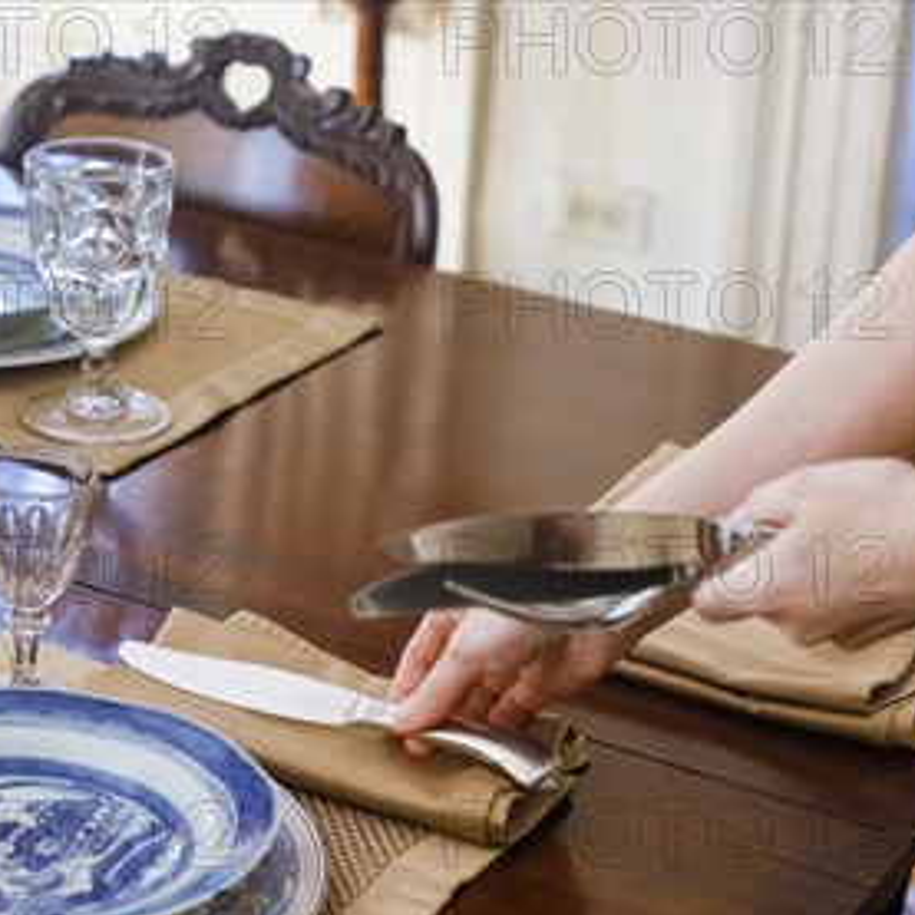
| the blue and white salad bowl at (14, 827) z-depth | 1.78 m. |
